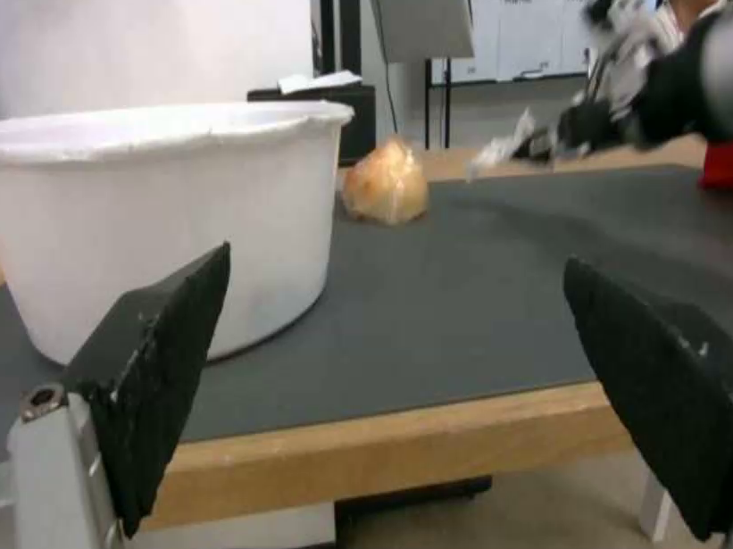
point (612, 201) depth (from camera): 20.2 in
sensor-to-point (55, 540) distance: 2.3 in
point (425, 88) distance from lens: 114.0 in
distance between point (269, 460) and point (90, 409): 5.5 in
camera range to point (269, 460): 8.2 in
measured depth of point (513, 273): 13.8 in
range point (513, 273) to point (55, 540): 13.2 in
